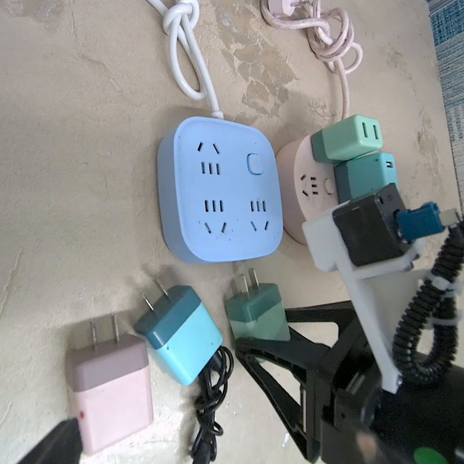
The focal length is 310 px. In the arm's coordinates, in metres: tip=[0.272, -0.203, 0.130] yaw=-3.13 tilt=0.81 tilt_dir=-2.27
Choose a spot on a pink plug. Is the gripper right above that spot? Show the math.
Pink plug: at (111, 384)
Where the gripper would land: (100, 334)
Error right in the image ≈ 0.001 m
Error up in the image ≈ -0.020 m
Image right, in the arm's axes = (cos(yaw), sin(yaw)) = (cos(-3.13), sin(-3.13)) = (-1.000, -0.012)
Image up, in the arm's axes = (-sin(yaw), cos(yaw)) = (0.012, -1.000)
Move = error right * image right + error up * image up = 0.001 * (-1.000, -0.012) + (-0.020) * (0.012, -1.000) = (-0.001, 0.020) m
Goal = tip + move = (0.272, -0.203) + (-0.001, 0.020) = (0.271, -0.183) m
Length of the move = sqrt((-0.001)^2 + 0.020^2) = 0.02002 m
Lined up (within 0.02 m)? 0.02002 >= 0.02, so no
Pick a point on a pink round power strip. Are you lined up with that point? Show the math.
Pink round power strip: at (301, 185)
Where the gripper would land: (100, 334)
Error right in the image ≈ 0.164 m
Error up in the image ≈ 0.102 m
Image right, in the arm's axes = (cos(yaw), sin(yaw)) = (cos(-3.13), sin(-3.13)) = (-1.000, -0.012)
Image up, in the arm's axes = (-sin(yaw), cos(yaw)) = (0.012, -1.000)
Move = error right * image right + error up * image up = 0.164 * (-1.000, -0.012) + 0.102 * (0.012, -1.000) = (-0.163, -0.104) m
Goal = tip + move = (0.272, -0.203) + (-0.163, -0.104) = (0.109, -0.307) m
Length of the move = sqrt((-0.163)^2 + (-0.104)^2) = 0.193 m
Lined up (within 0.02 m)? 0.193 >= 0.02, so no
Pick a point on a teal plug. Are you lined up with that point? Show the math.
Teal plug: at (179, 335)
Where the gripper would land: (100, 334)
Error right in the image ≈ 0.041 m
Error up in the image ≈ -0.001 m
Image right, in the arm's axes = (cos(yaw), sin(yaw)) = (cos(-3.13), sin(-3.13)) = (-1.000, -0.012)
Image up, in the arm's axes = (-sin(yaw), cos(yaw)) = (0.012, -1.000)
Move = error right * image right + error up * image up = 0.041 * (-1.000, -0.012) + (-0.001) * (0.012, -1.000) = (-0.041, 0.001) m
Goal = tip + move = (0.272, -0.203) + (-0.041, 0.001) = (0.231, -0.202) m
Length of the move = sqrt((-0.041)^2 + 0.001^2) = 0.041 m
Lined up (within 0.02 m)? 0.041 >= 0.02, so no
